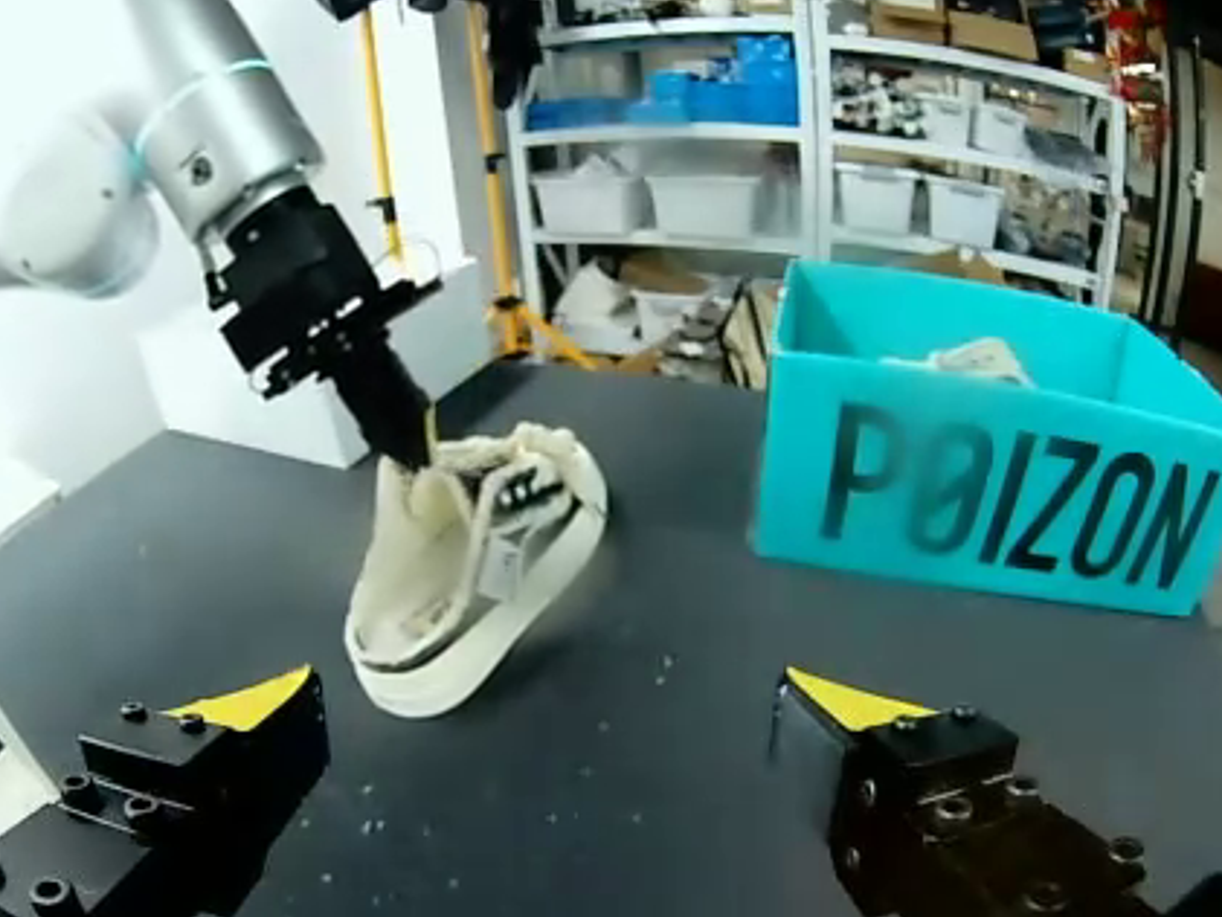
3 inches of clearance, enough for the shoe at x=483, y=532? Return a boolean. False
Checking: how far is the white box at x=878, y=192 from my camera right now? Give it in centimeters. 175.6 centimeters.
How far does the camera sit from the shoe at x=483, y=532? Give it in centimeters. 34.4 centimeters.
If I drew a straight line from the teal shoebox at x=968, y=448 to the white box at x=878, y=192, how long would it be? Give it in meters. 1.932 meters.
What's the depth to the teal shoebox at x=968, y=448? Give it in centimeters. 31.6 centimeters.
